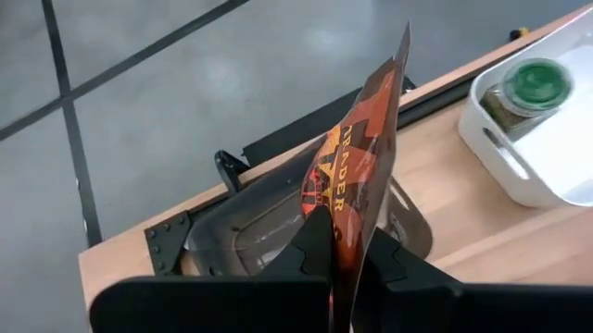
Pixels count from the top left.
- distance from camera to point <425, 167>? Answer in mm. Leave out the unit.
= 331
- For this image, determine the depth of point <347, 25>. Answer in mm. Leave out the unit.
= 1335
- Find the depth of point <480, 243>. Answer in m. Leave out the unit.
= 0.303
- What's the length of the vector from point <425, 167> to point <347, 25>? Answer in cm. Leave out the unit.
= 119.5
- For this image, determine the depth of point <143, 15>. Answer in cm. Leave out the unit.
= 165.5
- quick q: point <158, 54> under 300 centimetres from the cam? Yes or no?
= yes
